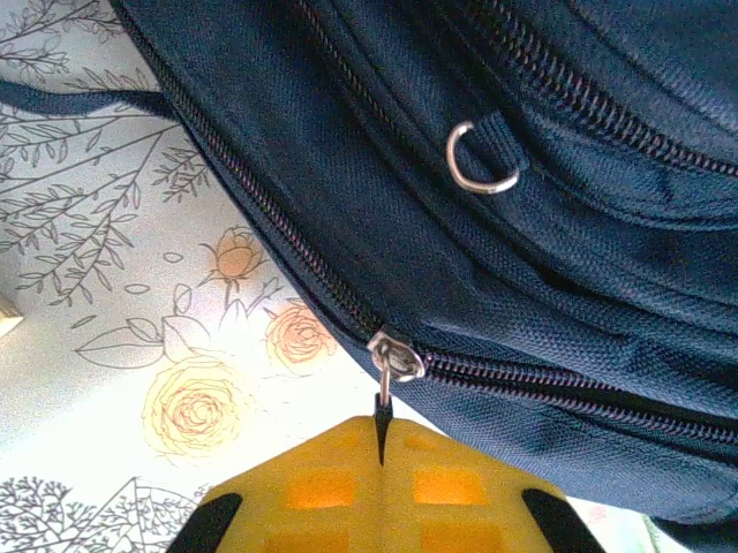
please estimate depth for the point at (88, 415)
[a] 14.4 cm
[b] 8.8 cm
a
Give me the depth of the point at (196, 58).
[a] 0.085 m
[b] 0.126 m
b
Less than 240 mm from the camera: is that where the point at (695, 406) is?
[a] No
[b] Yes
b
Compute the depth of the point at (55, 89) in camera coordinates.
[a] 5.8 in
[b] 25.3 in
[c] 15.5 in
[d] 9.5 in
a
